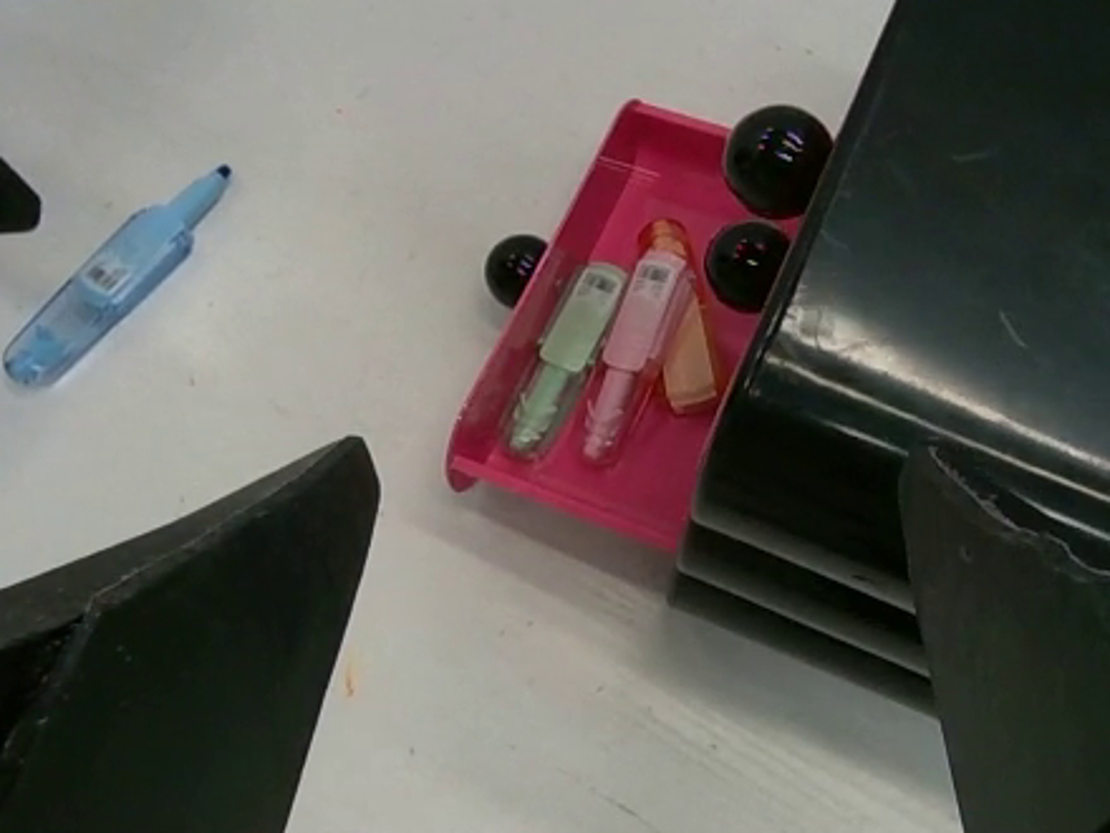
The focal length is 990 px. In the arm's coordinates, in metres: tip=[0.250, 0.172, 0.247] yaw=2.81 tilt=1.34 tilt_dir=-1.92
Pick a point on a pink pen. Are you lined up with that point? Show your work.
Pink pen: at (662, 283)
Where the gripper would land if it went straight down: (631, 685)
Offset right in the image ≈ 0.008 m
Offset up in the image ≈ 0.139 m
Image right, in the arm's axes = (cos(yaw), sin(yaw)) = (cos(2.81), sin(2.81)) = (-0.946, 0.326)
Image up, in the arm's axes = (-sin(yaw), cos(yaw)) = (-0.326, -0.946)
Move = offset right × image right + offset up × image up = 0.008 × (-0.946, 0.326) + 0.139 × (-0.326, -0.946) = (-0.053, -0.129) m
New position = tip + move = (0.250, 0.172) + (-0.053, -0.129) = (0.197, 0.043) m
Distance to move = √((-0.053)² + (-0.129)²) = 0.139 m
Lined up (within 0.02 m)? 0.139 ≥ 0.02, so no
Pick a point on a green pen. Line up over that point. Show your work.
Green pen: at (566, 352)
Where the gripper would land if it went straight down: (631, 685)
Offset right in the image ≈ -0.027 m
Offset up in the image ≈ 0.116 m
Image right, in the arm's axes = (cos(yaw), sin(yaw)) = (cos(2.81), sin(2.81)) = (-0.946, 0.326)
Image up, in the arm's axes = (-sin(yaw), cos(yaw)) = (-0.326, -0.946)
Move = offset right × image right + offset up × image up = -0.027 × (-0.946, 0.326) + 0.116 × (-0.326, -0.946) = (-0.012, -0.119) m
New position = tip + move = (0.250, 0.172) + (-0.012, -0.119) = (0.238, 0.053) m
Distance to move = √((-0.012)² + (-0.119)²) = 0.120 m
Lined up to begin with (within 0.02 m)? 0.120 ≥ 0.02, so no
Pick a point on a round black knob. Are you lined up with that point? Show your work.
Round black knob: at (780, 150)
Where the gripper would land if it went straight down: (631, 685)
Offset right in the image ≈ 0.035 m
Offset up in the image ≈ 0.109 m
Image right, in the arm's axes = (cos(yaw), sin(yaw)) = (cos(2.81), sin(2.81)) = (-0.946, 0.326)
Image up, in the arm's axes = (-sin(yaw), cos(yaw)) = (-0.326, -0.946)
Move = offset right × image right + offset up × image up = 0.035 × (-0.946, 0.326) + 0.109 × (-0.326, -0.946) = (-0.069, -0.092) m
New position = tip + move = (0.250, 0.172) + (-0.069, -0.092) = (0.181, 0.080) m
Distance to move = √((-0.069)² + (-0.092)²) = 0.115 m
Lined up (within 0.02 m)? 0.115 ≥ 0.02, so no
